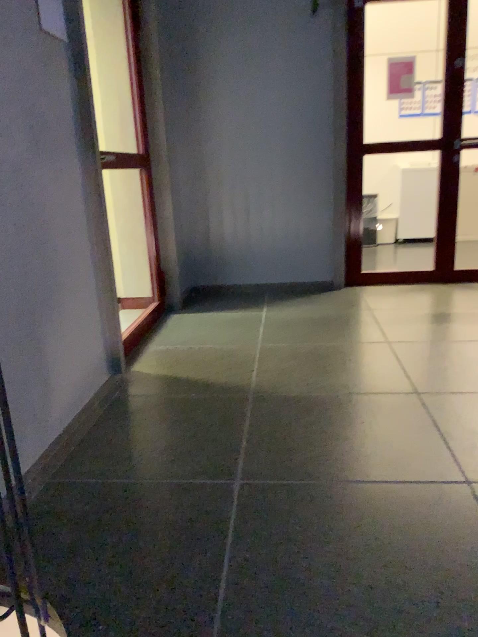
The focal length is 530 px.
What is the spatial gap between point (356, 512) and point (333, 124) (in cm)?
308

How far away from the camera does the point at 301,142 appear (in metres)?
3.97

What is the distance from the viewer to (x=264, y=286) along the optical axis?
4.30 m

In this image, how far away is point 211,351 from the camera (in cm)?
296

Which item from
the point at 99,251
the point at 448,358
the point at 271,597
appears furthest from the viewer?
the point at 448,358

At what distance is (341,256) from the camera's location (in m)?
4.18

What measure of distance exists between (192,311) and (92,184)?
169 cm

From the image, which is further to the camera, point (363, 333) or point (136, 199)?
point (136, 199)

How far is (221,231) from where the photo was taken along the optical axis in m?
4.22

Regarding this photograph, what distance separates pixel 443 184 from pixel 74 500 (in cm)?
357

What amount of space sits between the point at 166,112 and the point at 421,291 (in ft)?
7.73

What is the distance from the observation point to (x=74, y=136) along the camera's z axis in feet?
7.05

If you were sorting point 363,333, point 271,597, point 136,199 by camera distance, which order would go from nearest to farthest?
point 271,597
point 363,333
point 136,199

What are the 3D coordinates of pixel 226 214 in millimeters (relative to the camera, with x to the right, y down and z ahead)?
(-90, -773, 4176)

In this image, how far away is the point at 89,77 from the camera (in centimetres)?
222

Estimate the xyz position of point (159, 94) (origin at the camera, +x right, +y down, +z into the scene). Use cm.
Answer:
(-59, -162, 393)

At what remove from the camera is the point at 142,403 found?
2340 millimetres

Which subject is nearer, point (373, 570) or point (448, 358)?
point (373, 570)

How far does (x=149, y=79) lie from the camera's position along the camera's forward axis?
3.62 meters

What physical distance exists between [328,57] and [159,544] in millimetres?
3486

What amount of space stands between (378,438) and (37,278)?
4.43ft

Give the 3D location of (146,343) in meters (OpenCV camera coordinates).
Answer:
(-0.54, 0.19, 3.14)

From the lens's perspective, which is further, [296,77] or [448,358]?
[296,77]
